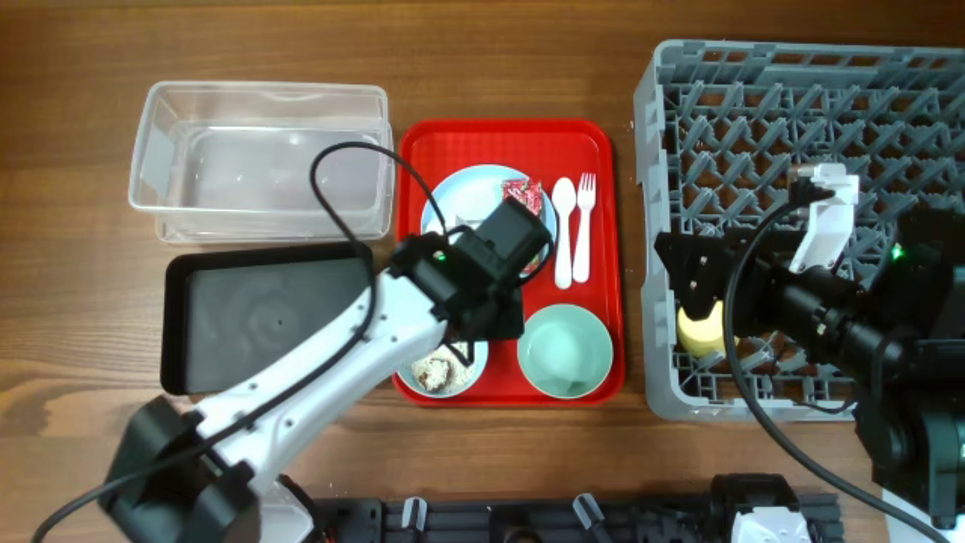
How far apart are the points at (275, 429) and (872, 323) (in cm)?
39.3
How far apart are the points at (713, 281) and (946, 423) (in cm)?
16.6
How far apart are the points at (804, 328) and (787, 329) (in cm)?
1.6
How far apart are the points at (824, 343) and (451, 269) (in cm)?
27.3
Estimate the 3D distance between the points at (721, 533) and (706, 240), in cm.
36.6
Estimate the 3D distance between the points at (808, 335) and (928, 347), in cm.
8.4
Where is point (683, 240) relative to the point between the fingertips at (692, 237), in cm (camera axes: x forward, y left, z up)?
-5.8, 2.5, -0.5
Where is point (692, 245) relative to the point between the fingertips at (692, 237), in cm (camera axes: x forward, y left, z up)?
-7.0, 2.2, -0.9
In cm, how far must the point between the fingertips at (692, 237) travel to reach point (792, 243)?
7.9
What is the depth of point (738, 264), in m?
0.503
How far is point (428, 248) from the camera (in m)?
0.531
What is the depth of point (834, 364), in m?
0.480
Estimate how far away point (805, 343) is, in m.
0.493
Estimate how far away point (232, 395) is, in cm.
43.3
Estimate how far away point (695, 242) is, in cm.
52.0
